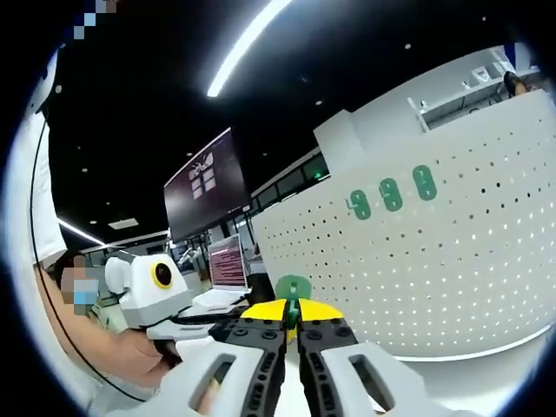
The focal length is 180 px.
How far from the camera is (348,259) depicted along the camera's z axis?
290 millimetres

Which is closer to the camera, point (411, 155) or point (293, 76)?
point (411, 155)

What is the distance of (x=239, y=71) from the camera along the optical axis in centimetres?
157.4

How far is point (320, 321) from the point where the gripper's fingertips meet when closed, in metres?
0.051

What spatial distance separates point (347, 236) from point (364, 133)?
2.814m

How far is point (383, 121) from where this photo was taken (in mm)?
2247

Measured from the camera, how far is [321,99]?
2.334 metres

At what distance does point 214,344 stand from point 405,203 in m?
0.247

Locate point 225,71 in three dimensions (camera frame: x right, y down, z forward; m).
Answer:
(-0.579, -1.310, 1.246)

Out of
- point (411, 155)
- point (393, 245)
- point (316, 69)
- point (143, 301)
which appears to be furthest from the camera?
point (316, 69)

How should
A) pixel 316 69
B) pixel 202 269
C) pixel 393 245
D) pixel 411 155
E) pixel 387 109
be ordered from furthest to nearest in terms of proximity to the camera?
1. pixel 202 269
2. pixel 387 109
3. pixel 316 69
4. pixel 393 245
5. pixel 411 155

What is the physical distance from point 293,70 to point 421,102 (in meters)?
1.564

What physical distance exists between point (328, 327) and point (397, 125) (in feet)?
9.478

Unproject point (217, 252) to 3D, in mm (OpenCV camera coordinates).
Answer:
(-359, 196, 874)

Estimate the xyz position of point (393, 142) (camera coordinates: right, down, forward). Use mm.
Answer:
(1528, -1038, 2201)

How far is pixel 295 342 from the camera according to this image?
422 mm

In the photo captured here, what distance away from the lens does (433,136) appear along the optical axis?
0.159m

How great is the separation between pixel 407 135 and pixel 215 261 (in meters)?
2.712

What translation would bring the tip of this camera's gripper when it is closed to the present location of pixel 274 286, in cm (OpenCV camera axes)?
(-5.0, 14.3, 34.9)

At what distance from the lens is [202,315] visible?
0.142 meters

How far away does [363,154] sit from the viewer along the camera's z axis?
2.404 metres

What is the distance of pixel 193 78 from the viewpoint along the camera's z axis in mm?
1405

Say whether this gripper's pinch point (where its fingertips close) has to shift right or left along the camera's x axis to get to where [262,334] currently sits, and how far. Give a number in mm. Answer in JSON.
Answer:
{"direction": "left", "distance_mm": 22}

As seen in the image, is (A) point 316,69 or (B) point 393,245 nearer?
(B) point 393,245

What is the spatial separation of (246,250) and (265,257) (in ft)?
13.497

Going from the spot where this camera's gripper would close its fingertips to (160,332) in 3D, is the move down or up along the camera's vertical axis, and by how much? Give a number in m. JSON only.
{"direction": "down", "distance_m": 0.040}
